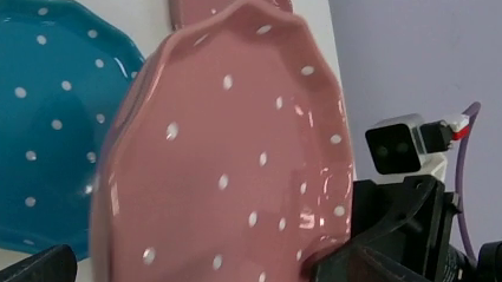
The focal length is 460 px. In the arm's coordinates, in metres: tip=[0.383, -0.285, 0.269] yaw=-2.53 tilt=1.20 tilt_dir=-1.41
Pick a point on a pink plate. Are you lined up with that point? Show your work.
Pink plate: pixel (226, 174)
Going straight down, the gripper lands at: (153, 254)
Gap right in the picture ≈ 0.039 m
Gap up in the picture ≈ 0.034 m
Picture right, in the arm's axes = (cos(yaw), sin(yaw)) = (cos(-2.53), sin(-2.53)) = (-0.819, -0.574)
Picture up, in the arm's axes = (-sin(yaw), cos(yaw)) = (0.574, -0.819)
Move = gap right × picture right + gap up × picture up = 0.039 × (-0.819, -0.574) + 0.034 × (0.574, -0.819) = (-0.012, -0.050) m
Goal = tip + move = (0.383, -0.285) + (-0.012, -0.050) = (0.371, -0.335) m
Length of the move = √((-0.012)² + (-0.050)²) = 0.051 m
Lined up (within 0.02 m)? 0.051 ≥ 0.02, so no
